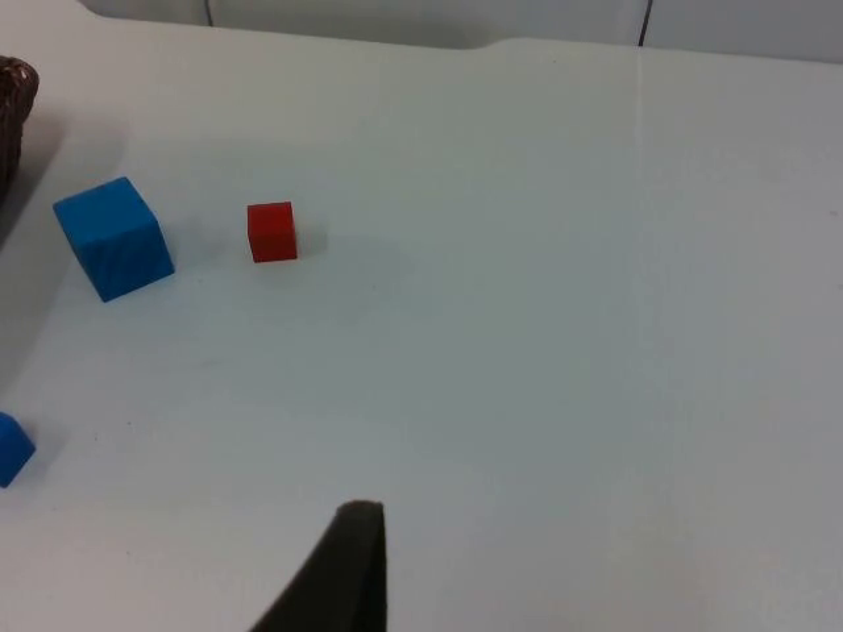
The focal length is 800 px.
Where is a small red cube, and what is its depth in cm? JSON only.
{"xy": [270, 220], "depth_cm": 53.6}
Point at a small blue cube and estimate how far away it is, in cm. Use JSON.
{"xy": [112, 231], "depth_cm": 49.3}
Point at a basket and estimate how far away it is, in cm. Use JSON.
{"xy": [21, 82], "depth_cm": 56.1}
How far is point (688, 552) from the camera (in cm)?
41.8
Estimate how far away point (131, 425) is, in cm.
46.3
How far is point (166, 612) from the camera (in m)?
0.394
